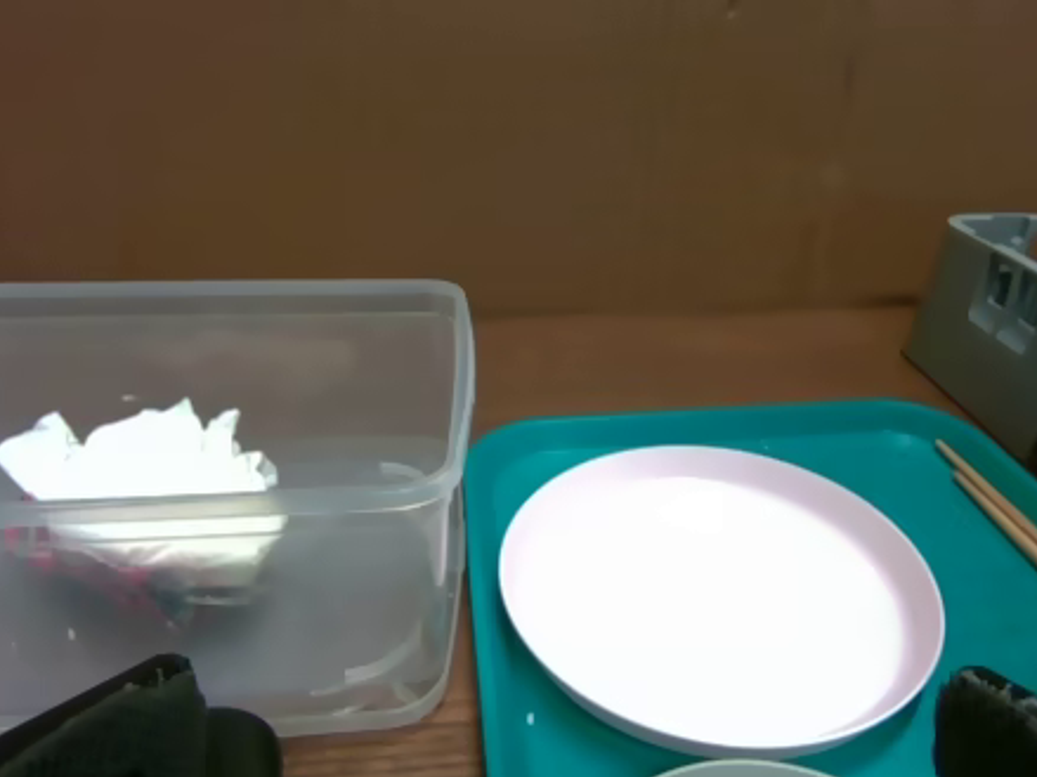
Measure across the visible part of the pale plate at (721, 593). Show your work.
Actual size ≈ 18.1 cm
Edge pixels: (504, 602), (941, 602)
Size in pixels = 941 - 504 = 437 px
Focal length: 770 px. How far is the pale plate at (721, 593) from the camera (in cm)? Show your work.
Depth = focal length * actual size / size in pixels = 770 * 18.1 / 437 = 31.9 cm
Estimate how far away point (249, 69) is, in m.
0.502
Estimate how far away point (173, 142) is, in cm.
51.8
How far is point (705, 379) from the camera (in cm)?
53.1
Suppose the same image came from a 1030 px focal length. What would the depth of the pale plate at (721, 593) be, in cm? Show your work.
Depth = focal length * actual size / size in pixels = 1030 * 18.1 / 437 = 42.7 cm
